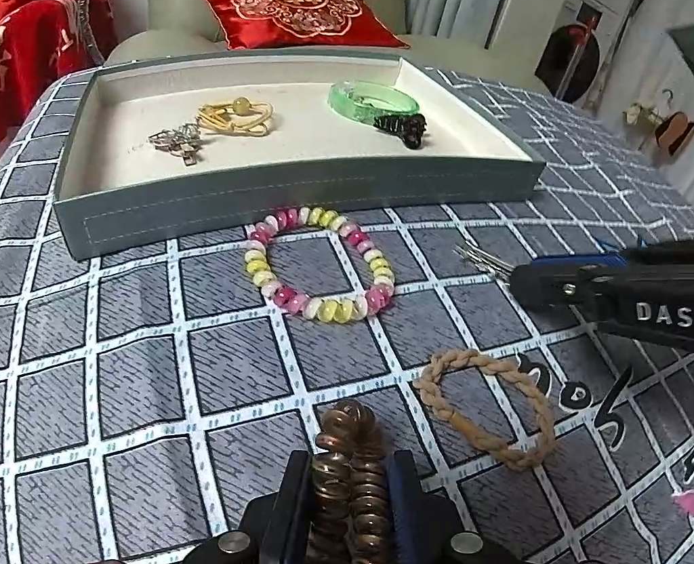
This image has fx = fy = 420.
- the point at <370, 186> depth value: 22 centimetres
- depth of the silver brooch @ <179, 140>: 24 centimetres
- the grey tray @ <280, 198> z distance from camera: 20 centimetres
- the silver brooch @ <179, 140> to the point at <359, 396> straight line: 20 centimetres
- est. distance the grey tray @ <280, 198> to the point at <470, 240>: 11 centimetres
